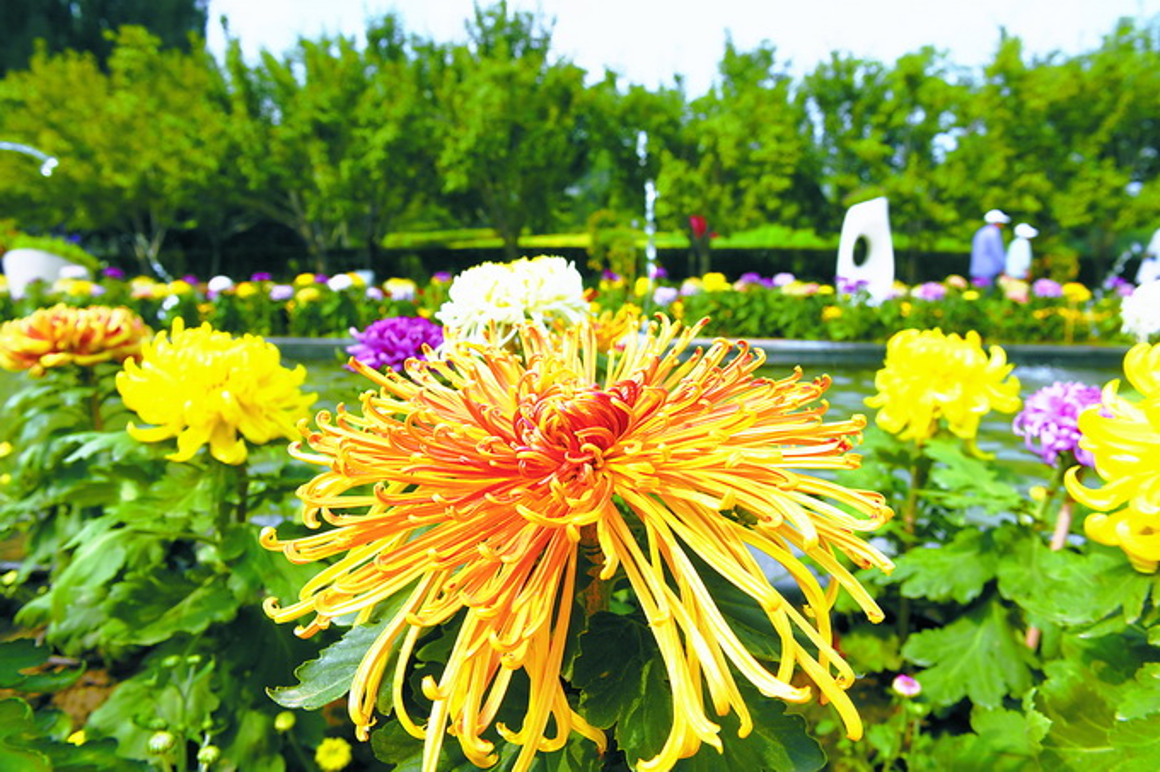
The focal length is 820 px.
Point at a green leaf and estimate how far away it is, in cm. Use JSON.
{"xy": [1072, 583], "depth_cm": 56.7}
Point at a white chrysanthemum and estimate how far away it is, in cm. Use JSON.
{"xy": [514, 295], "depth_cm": 66.3}
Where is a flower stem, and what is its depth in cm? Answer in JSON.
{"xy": [1055, 539], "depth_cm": 66.4}
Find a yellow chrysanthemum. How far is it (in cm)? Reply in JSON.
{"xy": [212, 392], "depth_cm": 58.3}
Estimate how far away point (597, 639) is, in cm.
34.1
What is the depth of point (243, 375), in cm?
58.6
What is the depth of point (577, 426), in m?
0.336
